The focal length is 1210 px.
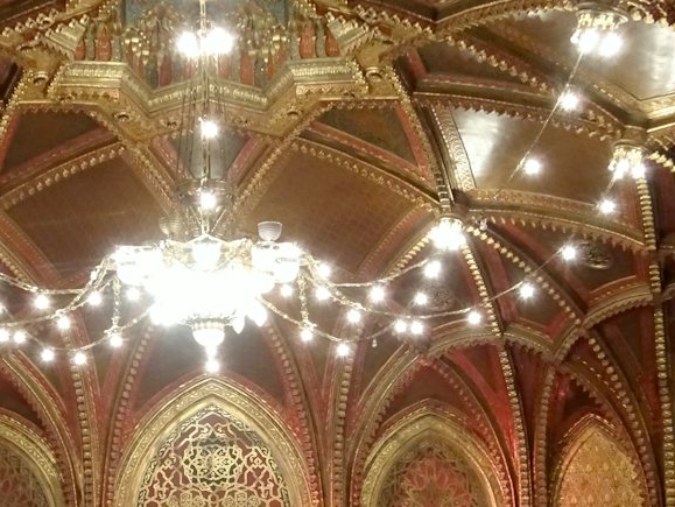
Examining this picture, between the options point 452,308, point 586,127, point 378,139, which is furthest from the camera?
point 452,308

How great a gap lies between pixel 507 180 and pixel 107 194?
4.40 m

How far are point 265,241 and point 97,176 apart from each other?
442cm

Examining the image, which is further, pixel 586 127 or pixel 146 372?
pixel 146 372

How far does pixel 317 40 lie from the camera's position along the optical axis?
38.2 feet

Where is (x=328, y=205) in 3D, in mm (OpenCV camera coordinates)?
(-121, -537, 14129)

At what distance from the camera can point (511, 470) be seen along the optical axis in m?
16.1

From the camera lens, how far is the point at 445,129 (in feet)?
39.9

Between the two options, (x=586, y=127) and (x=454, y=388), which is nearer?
(x=586, y=127)

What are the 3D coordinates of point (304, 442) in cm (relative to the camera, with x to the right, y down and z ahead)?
(-44, 256, 1633)

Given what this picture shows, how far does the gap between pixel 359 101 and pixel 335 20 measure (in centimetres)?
131

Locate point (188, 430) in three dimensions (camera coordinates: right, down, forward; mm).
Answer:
(-2061, 2445, 16514)

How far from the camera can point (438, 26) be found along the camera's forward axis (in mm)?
9566

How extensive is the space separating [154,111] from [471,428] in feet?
22.0

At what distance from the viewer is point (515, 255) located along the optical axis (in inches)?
531

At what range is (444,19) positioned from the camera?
9.51 m

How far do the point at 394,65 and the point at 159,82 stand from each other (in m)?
2.54

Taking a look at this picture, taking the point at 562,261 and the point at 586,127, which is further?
the point at 562,261

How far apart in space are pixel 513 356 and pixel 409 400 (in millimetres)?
1687

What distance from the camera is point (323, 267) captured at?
460 inches

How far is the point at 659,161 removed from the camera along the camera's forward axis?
10.9 m

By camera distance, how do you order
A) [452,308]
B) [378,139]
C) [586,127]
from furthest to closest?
[452,308], [378,139], [586,127]

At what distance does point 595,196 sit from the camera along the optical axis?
12504 millimetres
